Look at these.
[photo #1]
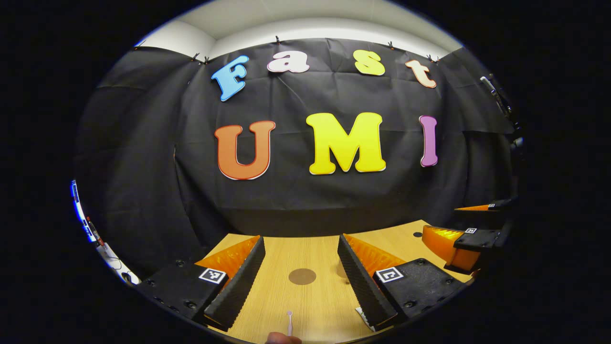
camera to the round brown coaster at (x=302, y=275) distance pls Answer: roughly 360 mm
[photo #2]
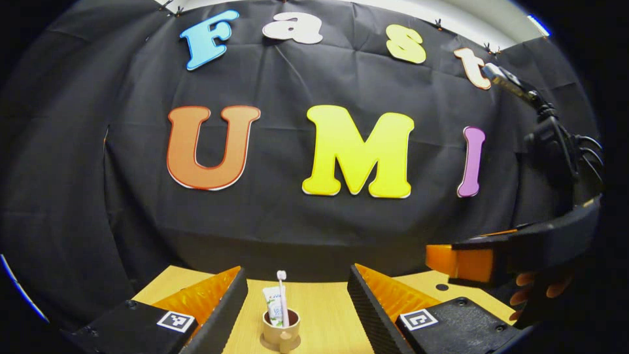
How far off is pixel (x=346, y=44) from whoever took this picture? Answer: roughly 636 mm
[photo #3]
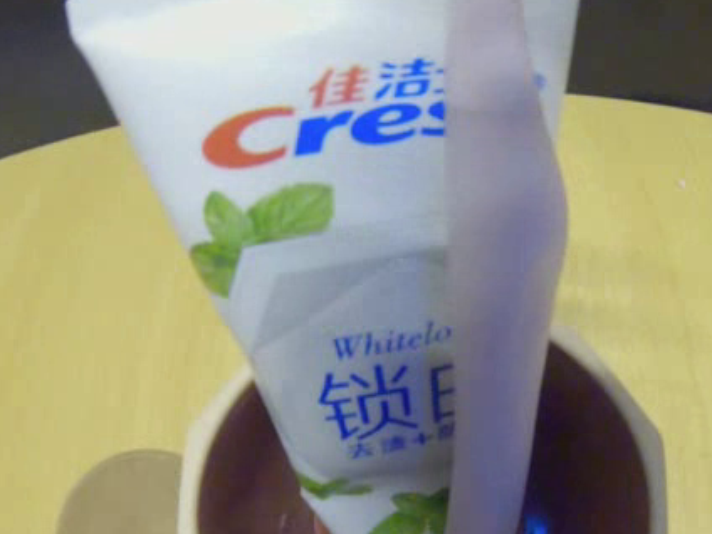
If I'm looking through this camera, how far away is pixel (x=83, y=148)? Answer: roughly 385 mm
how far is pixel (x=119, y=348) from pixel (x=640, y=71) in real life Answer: roughly 400 mm
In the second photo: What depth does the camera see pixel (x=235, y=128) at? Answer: roughly 589 mm
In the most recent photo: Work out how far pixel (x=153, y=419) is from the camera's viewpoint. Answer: roughly 208 mm
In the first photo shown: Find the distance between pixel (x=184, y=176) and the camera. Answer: roughly 571 mm
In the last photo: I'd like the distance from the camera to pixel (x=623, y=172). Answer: roughly 288 mm
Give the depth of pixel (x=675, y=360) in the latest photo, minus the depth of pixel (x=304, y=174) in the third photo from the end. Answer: -395 mm
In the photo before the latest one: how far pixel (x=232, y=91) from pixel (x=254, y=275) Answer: roughly 696 mm
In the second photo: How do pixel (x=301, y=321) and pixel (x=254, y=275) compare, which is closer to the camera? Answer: pixel (x=301, y=321)
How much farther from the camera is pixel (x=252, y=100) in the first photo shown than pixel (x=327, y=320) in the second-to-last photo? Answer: 162 mm
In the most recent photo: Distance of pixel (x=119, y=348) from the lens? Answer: roughly 239 mm
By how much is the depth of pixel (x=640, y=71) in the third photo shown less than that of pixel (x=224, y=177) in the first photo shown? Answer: 226 mm
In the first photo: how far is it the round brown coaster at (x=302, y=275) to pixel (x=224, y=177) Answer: roughly 525 mm
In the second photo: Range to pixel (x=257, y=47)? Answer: roughly 603 mm
